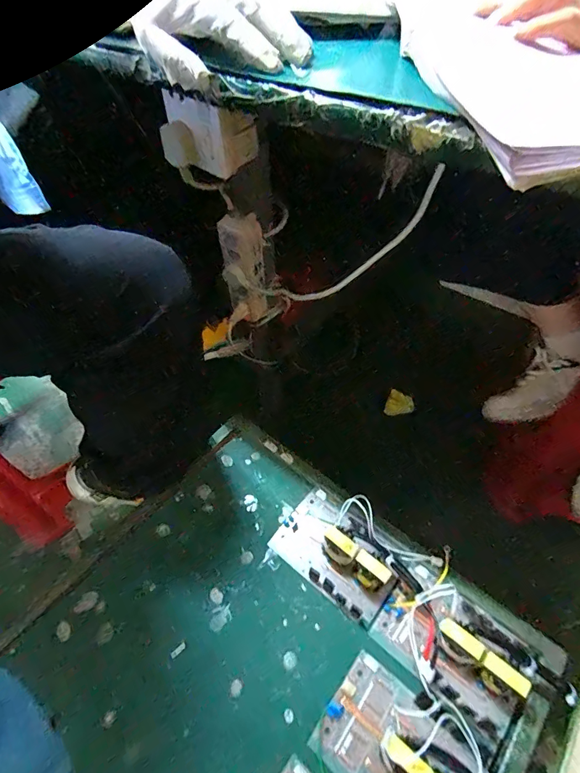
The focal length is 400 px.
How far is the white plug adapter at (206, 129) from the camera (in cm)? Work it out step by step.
Edges: (161, 127), (257, 154)
Physical size: about 10.6 cm
Size in pixels = sqrt((257 - 161)^2 + (154 - 127)^2) = 100 px
Depth = focal length * physical size / size in pixels = 400 * 10.6 / 100 = 42.4 cm
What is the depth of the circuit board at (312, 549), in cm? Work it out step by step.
Edges: (288, 513), (386, 598)
Physical size: about 17.5 cm
Size in pixels = sqrt((386 - 288)^2 + (598 - 513)^2) = 130 px
Depth = focal length * physical size / size in pixels = 400 * 17.5 / 130 = 53.8 cm
